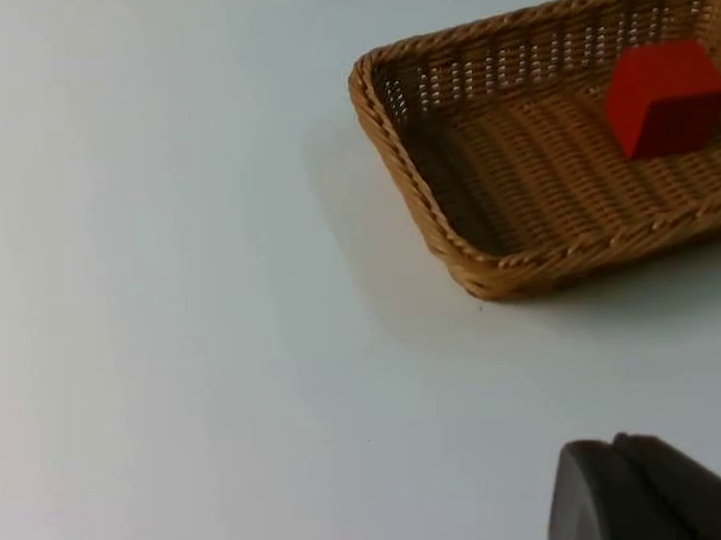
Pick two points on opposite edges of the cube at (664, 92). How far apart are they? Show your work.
Actual size: about 7.0 cm
Edge pixels: (657, 44), (674, 152)
Size in the image = sqrt((674 - 657)^2 + (152 - 44)^2) = 109 px
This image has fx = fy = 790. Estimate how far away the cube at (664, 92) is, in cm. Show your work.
Distance from the camera = focal length * actual size / size in the image = 790 * 7.0 / 109 = 50.7 cm
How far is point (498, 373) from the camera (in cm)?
43.5
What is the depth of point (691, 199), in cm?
49.2
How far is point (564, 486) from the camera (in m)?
0.115
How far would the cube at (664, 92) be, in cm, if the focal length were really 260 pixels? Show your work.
Distance from the camera = focal length * actual size / size in the image = 260 * 7.0 / 109 = 16.7 cm
